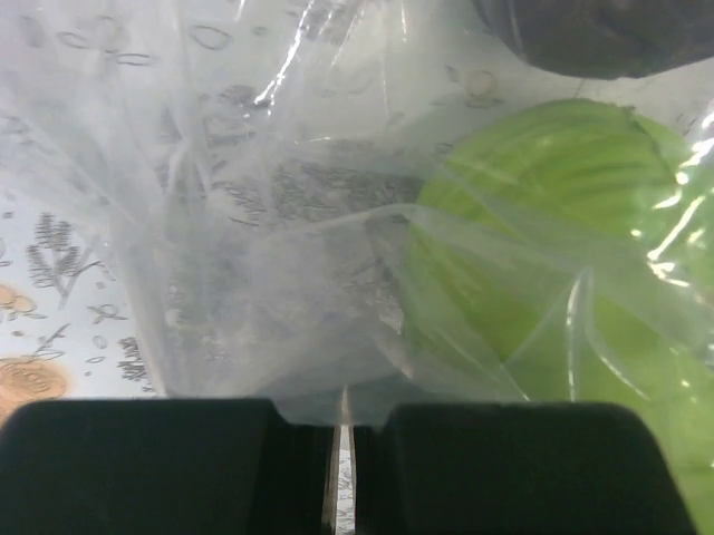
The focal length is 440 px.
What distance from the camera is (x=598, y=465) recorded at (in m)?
0.031

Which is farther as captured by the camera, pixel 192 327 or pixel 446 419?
pixel 192 327

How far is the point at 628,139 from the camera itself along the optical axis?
0.124 metres

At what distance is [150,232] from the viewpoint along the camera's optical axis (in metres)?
0.142

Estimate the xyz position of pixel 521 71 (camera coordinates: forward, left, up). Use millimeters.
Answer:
(115, -46, 53)

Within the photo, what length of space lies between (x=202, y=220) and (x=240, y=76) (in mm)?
47

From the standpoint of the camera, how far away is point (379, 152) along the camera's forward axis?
128mm

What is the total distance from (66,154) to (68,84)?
21mm

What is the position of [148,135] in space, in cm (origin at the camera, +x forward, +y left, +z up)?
(12.1, 5.6, 3.8)

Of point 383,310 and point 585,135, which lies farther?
point 383,310

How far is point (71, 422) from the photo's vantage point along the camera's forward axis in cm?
3.2

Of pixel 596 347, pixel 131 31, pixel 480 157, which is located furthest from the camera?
pixel 596 347

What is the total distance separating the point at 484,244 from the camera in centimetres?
14.4

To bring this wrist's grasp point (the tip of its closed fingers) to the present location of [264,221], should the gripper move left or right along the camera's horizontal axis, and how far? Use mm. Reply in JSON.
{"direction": "left", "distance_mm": 25}

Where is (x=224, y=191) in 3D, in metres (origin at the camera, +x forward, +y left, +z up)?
(0.134, 0.038, 0.025)

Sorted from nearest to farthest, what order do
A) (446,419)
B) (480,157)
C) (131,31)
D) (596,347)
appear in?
1. (446,419)
2. (131,31)
3. (480,157)
4. (596,347)

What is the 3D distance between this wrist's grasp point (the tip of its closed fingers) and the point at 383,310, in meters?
0.023

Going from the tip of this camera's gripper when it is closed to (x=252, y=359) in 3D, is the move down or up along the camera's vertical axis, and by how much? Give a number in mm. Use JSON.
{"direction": "down", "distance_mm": 19}

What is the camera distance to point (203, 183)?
5.18 inches

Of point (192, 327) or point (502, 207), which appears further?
point (192, 327)

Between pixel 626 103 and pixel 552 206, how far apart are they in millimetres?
34

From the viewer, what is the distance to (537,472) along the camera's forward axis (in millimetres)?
30

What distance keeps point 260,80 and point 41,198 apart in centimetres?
7.8

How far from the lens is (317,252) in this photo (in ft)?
0.495

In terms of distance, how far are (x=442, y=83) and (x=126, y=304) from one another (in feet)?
0.434

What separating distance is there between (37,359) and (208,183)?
0.382 feet

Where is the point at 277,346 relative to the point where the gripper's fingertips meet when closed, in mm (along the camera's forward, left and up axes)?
(29, 27, -12)
